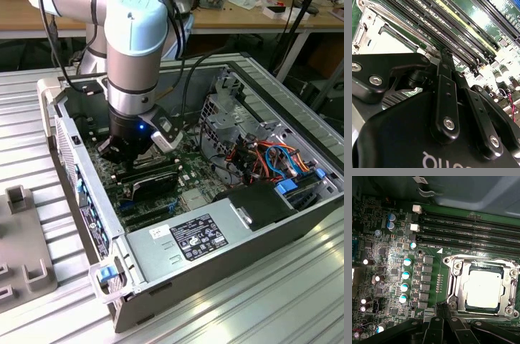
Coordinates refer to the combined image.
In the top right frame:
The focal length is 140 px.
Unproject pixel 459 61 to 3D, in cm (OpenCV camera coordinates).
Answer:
(2.7, -2.5, 16.0)

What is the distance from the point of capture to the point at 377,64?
0.277 feet

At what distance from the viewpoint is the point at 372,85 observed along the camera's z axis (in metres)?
0.071

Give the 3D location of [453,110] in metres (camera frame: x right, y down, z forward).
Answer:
(0.010, 0.015, 0.079)

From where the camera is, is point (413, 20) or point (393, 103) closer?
point (413, 20)

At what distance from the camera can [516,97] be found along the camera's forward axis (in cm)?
17.1

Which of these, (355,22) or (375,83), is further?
(355,22)

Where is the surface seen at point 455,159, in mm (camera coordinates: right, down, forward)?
(9, 34, 63)

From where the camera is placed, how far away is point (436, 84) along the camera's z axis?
3.82 inches

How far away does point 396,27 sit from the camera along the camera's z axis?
0.138 meters

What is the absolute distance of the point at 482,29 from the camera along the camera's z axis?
13.6 centimetres

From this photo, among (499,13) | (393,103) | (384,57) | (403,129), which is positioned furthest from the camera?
(393,103)

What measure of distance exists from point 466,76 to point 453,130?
0.366 feet

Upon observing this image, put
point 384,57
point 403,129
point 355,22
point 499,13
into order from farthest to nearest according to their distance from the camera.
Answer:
point 355,22 > point 499,13 > point 384,57 > point 403,129

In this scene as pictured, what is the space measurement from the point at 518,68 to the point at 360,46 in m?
0.179

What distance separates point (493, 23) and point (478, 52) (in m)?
0.031

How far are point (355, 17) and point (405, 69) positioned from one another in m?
0.091

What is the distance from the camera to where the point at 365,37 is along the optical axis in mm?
143

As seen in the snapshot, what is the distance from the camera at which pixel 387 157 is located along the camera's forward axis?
5.0 cm

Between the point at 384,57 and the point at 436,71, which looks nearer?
the point at 384,57

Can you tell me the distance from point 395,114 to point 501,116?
0.266ft

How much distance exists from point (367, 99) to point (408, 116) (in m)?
0.024

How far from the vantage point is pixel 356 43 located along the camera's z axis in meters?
0.149
